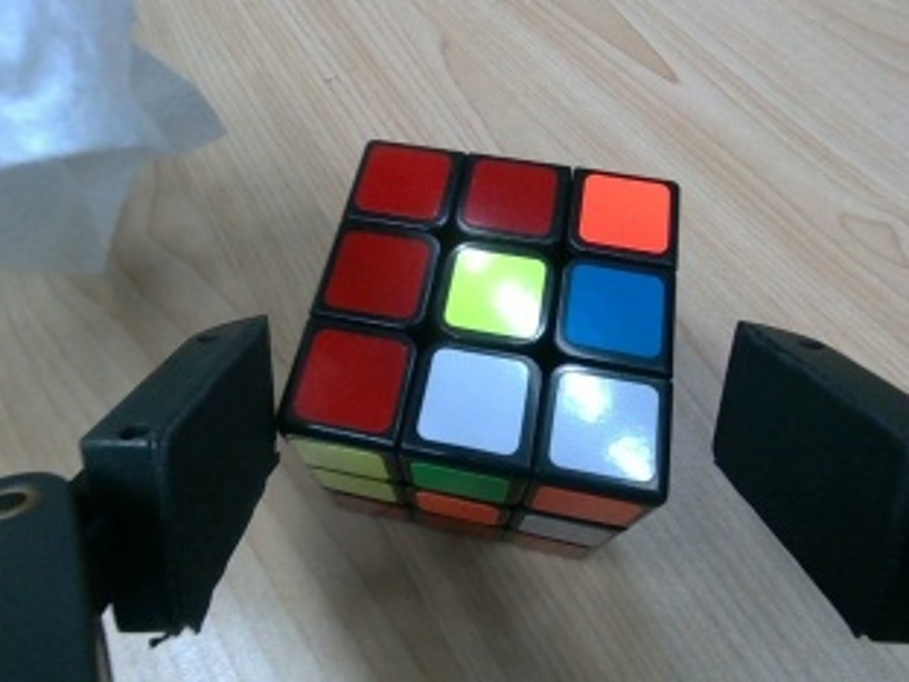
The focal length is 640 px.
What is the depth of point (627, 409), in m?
0.089
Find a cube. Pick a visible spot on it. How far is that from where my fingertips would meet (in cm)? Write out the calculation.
Where the fingertips would meet: at (483, 368), depth ≈ 11.2 cm
Cube: at (488, 324), depth ≈ 9.5 cm
Ahead = object depth - fingertip depth = 9.5 - 11.2 = -1.7 cm
Right of the fingertips ≈ -0.1 cm
Down from the fingertips ≈ -0.8 cm
Total distance = √(ahead² + right² + down²) = √((-1.7)² + (-0.1)² + (-0.8)²) = 1.9 cm
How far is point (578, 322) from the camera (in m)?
0.095
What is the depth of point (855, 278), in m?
0.163
